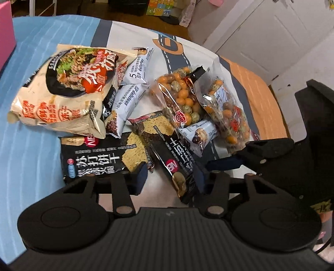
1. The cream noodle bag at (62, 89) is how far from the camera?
14.1 cm
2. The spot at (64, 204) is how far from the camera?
5.6 cm
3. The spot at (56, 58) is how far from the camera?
16.2 cm
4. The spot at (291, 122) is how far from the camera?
128.1 cm
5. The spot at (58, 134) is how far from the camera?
16.4 cm
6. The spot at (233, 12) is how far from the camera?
82.0 cm
